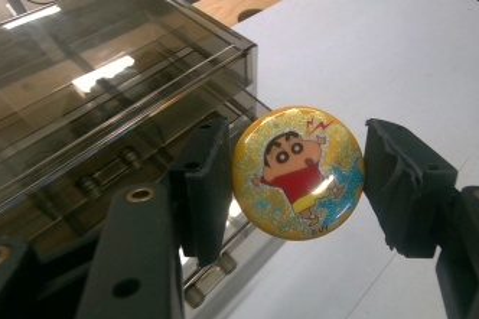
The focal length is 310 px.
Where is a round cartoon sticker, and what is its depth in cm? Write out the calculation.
Location: (296, 160)
Opposite edges: (297, 107), (297, 238)
Apparent span = 238 − 107 = 131 px
Actual span ≈ 3.8 cm
Depth = focal length × actual span / apparent span = 310 × 3.8 / 131 = 9.0 cm
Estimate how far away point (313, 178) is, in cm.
9.2
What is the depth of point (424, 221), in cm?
7.5
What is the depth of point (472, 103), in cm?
33.6
